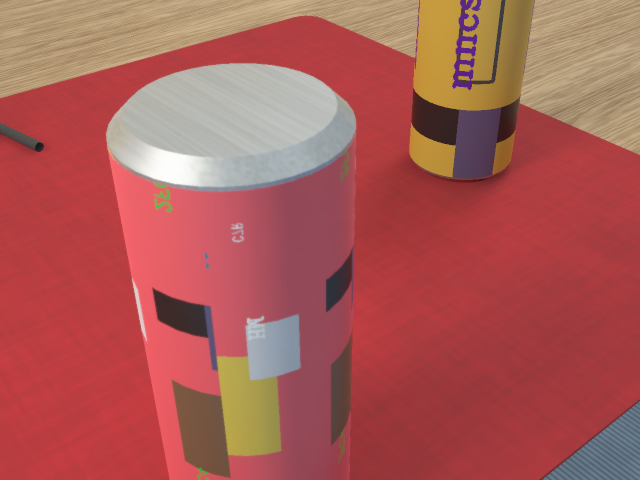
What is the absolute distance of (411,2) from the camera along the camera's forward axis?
2.055 ft

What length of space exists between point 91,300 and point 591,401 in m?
0.198

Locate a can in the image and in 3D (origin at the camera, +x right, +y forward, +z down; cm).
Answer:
(242,267), at (-1.6, 15.7, 0.6)

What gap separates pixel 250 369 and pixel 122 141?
57 millimetres

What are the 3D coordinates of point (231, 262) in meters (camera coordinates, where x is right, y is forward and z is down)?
(-0.018, 0.156, 0.004)

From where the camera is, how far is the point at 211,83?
0.175m

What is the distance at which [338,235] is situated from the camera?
16.8 cm

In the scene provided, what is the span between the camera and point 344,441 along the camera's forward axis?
0.696 feet

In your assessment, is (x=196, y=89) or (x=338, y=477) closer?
(x=196, y=89)

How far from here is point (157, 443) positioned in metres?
0.262

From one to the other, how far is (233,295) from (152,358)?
0.125 feet

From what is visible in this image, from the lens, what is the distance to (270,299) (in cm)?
16.4

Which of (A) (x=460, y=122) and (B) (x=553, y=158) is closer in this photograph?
(A) (x=460, y=122)

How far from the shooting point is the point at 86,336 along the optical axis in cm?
30.5

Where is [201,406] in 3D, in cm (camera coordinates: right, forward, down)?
(-2.8, 18.3, 3.9)

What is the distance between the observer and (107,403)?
0.908 feet

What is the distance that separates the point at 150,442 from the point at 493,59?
8.74 inches

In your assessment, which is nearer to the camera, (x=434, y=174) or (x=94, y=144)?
(x=434, y=174)
